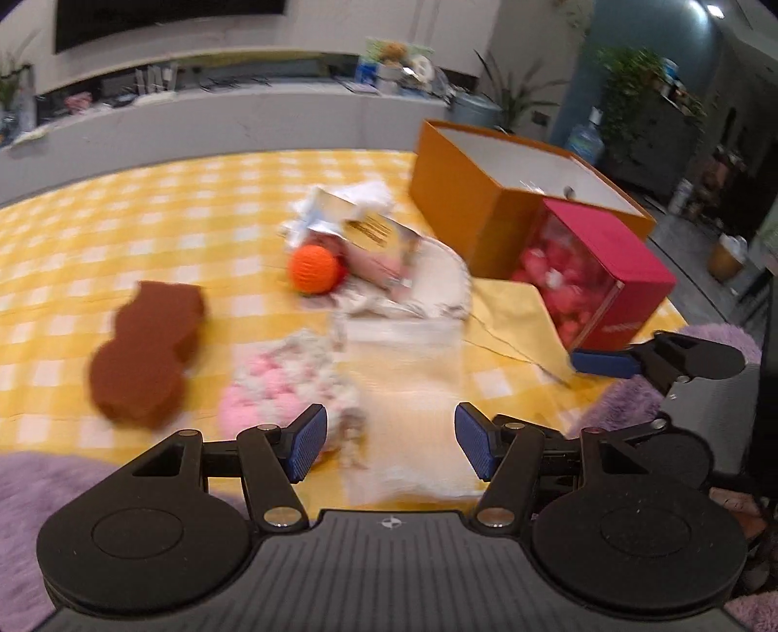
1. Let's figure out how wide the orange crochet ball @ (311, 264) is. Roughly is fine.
4 cm
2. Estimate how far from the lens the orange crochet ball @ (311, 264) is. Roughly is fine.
30 cm
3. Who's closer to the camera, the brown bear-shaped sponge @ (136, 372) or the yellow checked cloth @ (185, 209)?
The brown bear-shaped sponge
